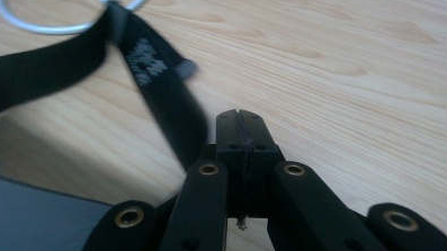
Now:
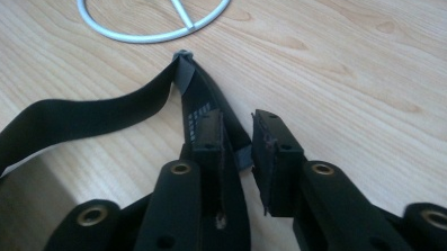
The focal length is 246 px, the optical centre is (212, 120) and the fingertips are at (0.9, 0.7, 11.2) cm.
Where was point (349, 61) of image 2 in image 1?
[260, 26]
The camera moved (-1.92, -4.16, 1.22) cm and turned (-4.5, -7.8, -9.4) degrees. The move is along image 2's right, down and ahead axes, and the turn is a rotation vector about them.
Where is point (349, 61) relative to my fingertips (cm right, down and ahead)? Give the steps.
Same point in image 1: (260, 26)
Lens distortion: small
Corrected for the turn = (260, 26) rotated by (4.5, 7.8, 9.4) degrees = (316, 11)
Shift in y = 11 - 61 = -50 px
Pixels from centre = 11 - 120 = -109 px
Depth = (focal length × move down - pixels from centre × move ahead) / shift = (246 × (-4.16) - (-109) × 1.22) / (-50) = (-1023.36 - (-132.98)) / (-50) = -890.38 / (-50) = 17.8 cm
Right of the camera ≈ 10.1 cm
Down from the camera ≈ -4.3 cm
From the fingertips = (right, down, depth) - fingertips = (10.1, -4.3, 17.8) - (0.9, 0.7, 11.2) = (9.2, -5.0, 6.6) cm
Would closing now pinch that exact spot? no
